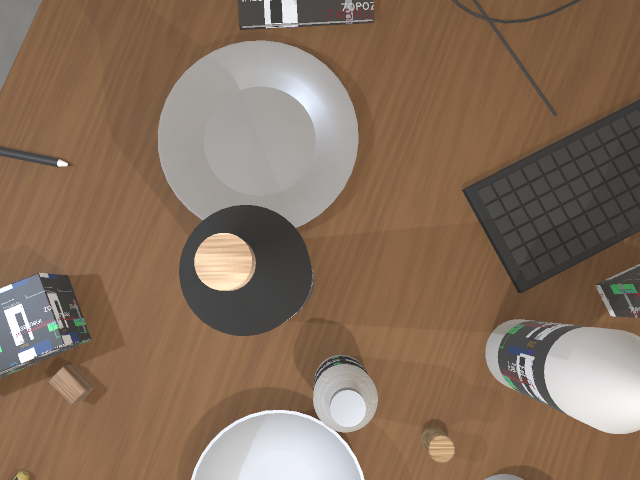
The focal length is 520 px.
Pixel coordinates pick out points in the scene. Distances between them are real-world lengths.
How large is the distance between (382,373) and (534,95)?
0.364 meters

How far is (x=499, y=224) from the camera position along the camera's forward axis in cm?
56.9

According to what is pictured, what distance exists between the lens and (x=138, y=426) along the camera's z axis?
22.10 inches

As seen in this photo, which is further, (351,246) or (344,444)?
(351,246)

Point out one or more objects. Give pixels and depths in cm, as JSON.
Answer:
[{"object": "cylinder", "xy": [438, 444], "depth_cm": 52.2}, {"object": "bottle", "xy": [344, 394], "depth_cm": 43.4}]

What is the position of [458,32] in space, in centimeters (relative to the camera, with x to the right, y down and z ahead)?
(16.3, -24.4, 61.1)

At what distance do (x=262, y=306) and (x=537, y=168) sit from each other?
1.305ft

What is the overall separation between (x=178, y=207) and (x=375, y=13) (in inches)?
12.75

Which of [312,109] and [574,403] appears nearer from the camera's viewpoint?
[574,403]

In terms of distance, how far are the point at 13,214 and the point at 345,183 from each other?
376mm

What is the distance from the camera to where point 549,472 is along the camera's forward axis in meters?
0.557

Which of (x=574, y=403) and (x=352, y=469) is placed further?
(x=352, y=469)

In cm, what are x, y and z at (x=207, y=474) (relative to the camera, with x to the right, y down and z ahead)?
(-11.4, 23.7, 52.6)

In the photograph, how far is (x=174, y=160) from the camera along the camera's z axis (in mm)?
577

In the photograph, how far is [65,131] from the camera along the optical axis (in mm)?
597

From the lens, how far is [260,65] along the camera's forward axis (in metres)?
0.594

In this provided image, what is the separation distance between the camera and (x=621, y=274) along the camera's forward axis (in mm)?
569

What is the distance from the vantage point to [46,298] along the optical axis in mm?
514
